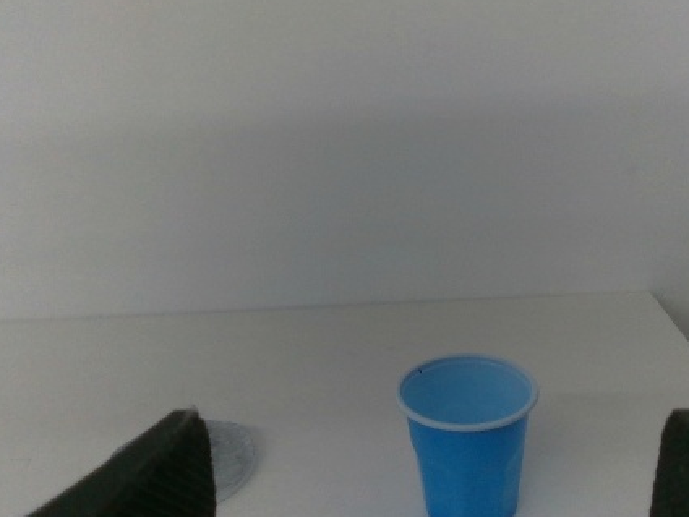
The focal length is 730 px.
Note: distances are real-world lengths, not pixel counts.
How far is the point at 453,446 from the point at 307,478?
0.116 meters

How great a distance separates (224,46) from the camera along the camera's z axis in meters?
0.588

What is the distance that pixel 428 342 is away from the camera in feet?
1.927

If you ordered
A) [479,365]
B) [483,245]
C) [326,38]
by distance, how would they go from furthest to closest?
[483,245], [326,38], [479,365]

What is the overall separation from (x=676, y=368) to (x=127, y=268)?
1.520 ft

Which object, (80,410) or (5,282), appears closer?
(80,410)

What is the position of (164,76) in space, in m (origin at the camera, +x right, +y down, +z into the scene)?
(-0.142, -0.144, 0.598)

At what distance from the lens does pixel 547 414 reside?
481 millimetres

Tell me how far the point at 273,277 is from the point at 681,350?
34.8 centimetres

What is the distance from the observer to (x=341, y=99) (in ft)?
1.985

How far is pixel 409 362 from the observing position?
22.03 inches

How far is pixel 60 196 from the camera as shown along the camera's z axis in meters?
0.643

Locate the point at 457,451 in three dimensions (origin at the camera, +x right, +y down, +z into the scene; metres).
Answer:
(0.055, 0.093, 0.349)

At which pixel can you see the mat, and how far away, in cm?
(231,454), 45.6 cm

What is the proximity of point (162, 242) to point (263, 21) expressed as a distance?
208 millimetres

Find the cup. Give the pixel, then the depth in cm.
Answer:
(472,467), 35.3 cm

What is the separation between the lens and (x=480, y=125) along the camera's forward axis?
0.611 meters

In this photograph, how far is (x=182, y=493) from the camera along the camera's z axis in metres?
0.104

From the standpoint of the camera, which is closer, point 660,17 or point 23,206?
point 660,17
